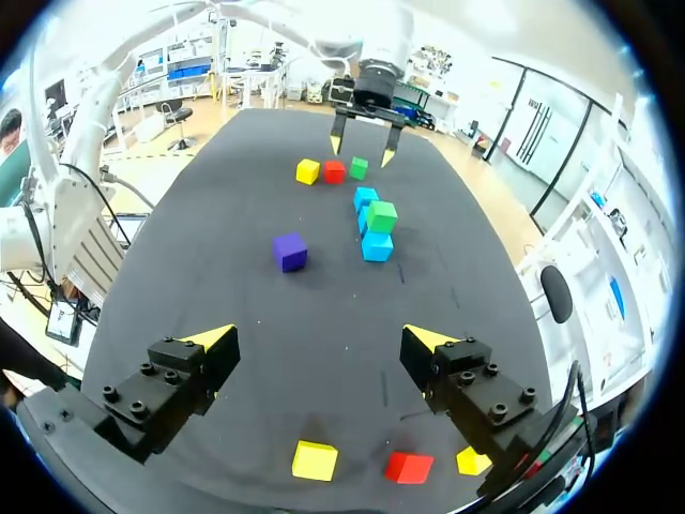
- If the photo were read like a map with north at the top, which of the yellow cube at (307, 168) or the purple cube at (289, 246) would be further north?
- The yellow cube.
- If the two were slid sideways, each keeping its distance from the camera, until they overlapped in the picture, which of the purple cube at (289, 246) or the yellow cube at (307, 168) would be partly hidden?
- The yellow cube.
